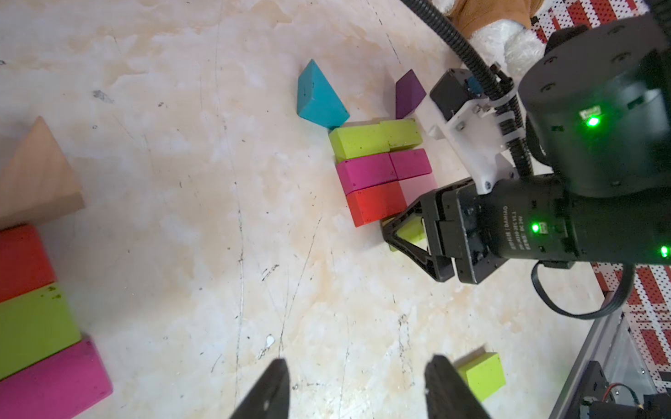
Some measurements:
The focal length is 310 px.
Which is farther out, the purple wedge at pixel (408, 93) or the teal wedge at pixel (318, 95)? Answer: purple wedge
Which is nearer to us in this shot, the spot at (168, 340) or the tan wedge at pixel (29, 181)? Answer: tan wedge at pixel (29, 181)
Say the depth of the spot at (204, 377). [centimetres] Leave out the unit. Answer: 19.7
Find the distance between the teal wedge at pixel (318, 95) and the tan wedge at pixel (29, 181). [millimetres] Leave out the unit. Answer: 187
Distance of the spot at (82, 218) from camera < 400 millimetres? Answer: yes
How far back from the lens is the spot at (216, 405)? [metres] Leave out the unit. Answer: 0.196
